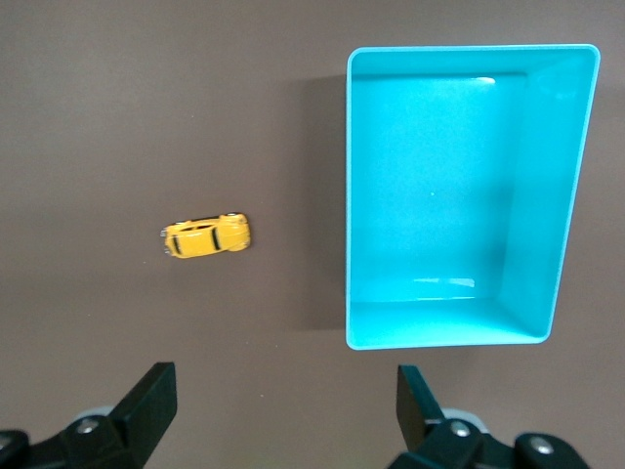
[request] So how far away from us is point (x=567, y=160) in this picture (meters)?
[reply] ~0.394 m.
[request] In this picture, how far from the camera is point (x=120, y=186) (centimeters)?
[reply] ~47.5 cm.
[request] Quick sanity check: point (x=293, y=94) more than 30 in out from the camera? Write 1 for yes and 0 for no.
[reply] 0
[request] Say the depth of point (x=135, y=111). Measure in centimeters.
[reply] ~45.0 cm.
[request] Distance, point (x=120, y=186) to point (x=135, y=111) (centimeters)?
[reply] ~9.4 cm.
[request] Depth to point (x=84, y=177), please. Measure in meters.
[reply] ~0.470 m.
